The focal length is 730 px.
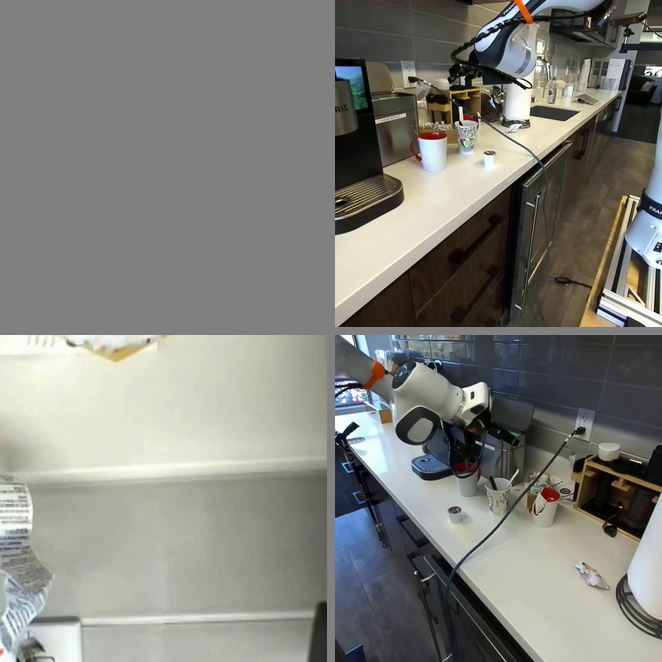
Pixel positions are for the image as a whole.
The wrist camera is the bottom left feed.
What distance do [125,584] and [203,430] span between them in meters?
0.118

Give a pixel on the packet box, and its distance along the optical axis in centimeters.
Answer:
[113,335], 39.9 centimeters

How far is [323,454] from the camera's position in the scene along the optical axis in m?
0.525

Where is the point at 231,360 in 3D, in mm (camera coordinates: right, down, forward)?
(44, -95, 539)

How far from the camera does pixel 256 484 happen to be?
0.519m

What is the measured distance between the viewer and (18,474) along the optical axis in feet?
1.646

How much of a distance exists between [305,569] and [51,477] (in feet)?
0.586

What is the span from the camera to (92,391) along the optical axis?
1.713ft

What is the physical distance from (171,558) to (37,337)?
177mm

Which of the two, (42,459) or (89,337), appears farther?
(42,459)

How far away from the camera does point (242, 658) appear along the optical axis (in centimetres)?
48.4

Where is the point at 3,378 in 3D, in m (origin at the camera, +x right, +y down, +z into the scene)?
(-0.114, -0.086, 0.518)

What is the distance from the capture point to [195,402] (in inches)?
20.75

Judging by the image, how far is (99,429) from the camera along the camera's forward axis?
51.5 centimetres

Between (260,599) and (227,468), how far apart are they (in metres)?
0.092

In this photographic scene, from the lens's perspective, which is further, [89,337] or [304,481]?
[304,481]

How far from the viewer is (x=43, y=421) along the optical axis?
51.2cm
